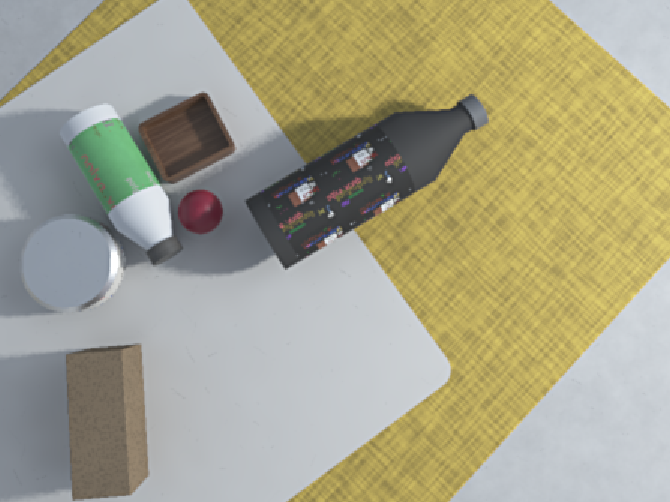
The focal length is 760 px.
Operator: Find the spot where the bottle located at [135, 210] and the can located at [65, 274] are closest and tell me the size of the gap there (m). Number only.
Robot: 0.007
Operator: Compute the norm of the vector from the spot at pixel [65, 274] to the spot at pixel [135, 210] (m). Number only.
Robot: 0.085
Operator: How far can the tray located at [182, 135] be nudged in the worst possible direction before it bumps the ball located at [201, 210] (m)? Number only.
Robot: 0.018
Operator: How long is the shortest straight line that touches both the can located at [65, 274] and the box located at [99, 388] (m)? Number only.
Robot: 0.033
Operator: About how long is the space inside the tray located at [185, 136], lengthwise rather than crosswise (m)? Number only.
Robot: 0.063
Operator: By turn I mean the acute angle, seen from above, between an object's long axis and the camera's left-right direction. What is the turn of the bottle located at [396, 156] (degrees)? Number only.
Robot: 31
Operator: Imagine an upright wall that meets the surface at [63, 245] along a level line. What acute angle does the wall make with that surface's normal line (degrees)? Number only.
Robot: 0
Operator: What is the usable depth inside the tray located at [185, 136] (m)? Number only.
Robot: 0.015
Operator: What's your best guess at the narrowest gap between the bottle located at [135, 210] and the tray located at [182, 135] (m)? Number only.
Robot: 0.005
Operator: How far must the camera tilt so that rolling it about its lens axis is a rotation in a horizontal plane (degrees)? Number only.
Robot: 3
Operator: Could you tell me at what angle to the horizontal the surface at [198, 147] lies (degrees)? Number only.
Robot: 0
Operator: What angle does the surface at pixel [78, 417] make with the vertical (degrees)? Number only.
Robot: 90
